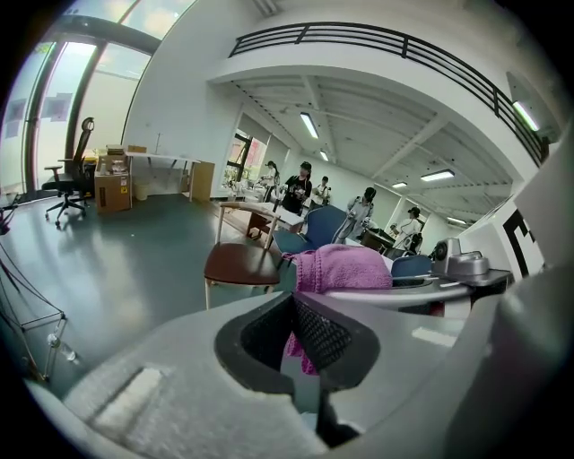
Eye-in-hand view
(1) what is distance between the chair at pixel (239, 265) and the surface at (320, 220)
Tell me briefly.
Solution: Best guess: 0.82 m.
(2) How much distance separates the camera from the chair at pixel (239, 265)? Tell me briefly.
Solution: The depth is 0.69 m.
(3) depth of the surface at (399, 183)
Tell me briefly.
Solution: Roughly 3.75 m.
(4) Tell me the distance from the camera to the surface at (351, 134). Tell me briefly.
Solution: Depth: 2.89 m.
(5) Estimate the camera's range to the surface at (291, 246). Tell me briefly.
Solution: That's 1.08 m.
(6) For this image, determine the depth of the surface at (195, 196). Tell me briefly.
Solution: 2.69 m or so.
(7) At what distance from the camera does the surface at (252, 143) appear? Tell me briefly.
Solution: 3.87 m, roughly.
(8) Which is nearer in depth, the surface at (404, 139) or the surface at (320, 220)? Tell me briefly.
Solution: The surface at (320, 220) is nearer.
